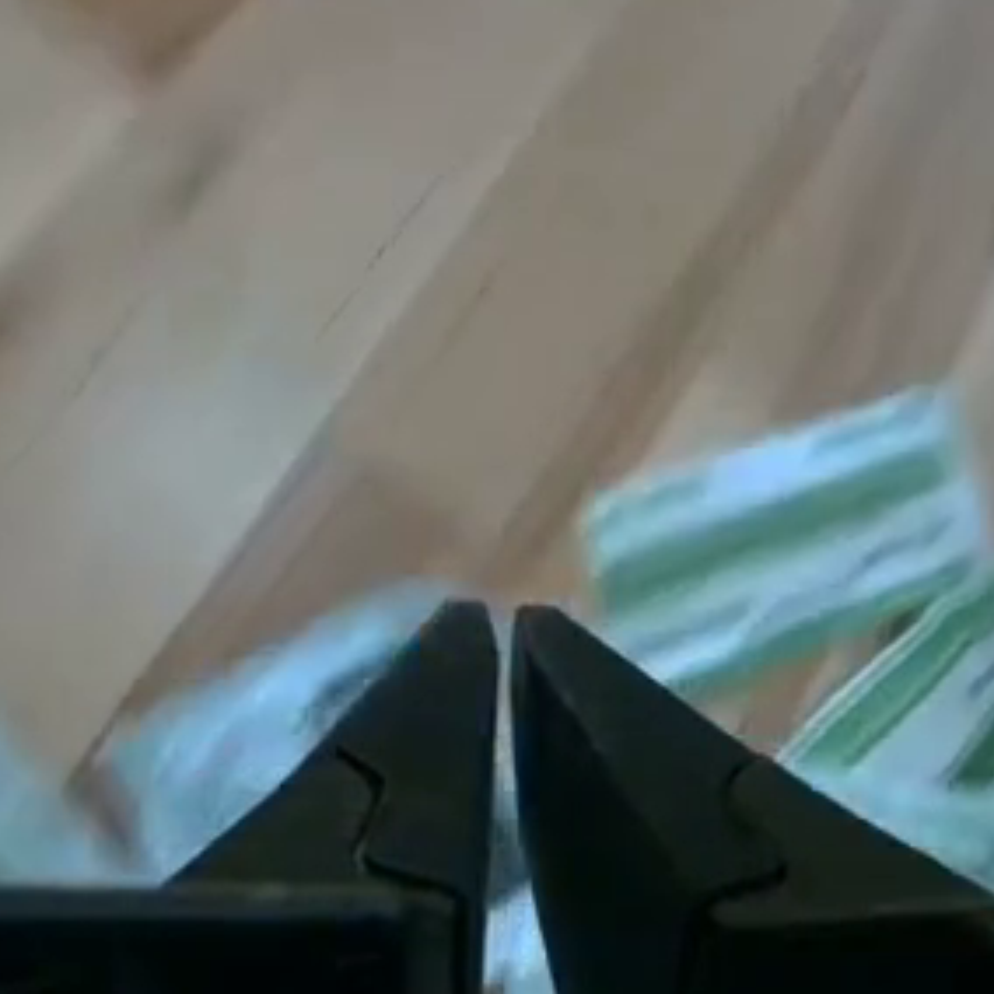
Q1. What's the actual width across the thin white-and-green packet seen at [768, 544]? Round it.
A1. around 3 centimetres

Q2. Along the viewing direction, how far away is the thin white-and-green packet seen at [768, 544]? Round it.
A2. around 18 centimetres

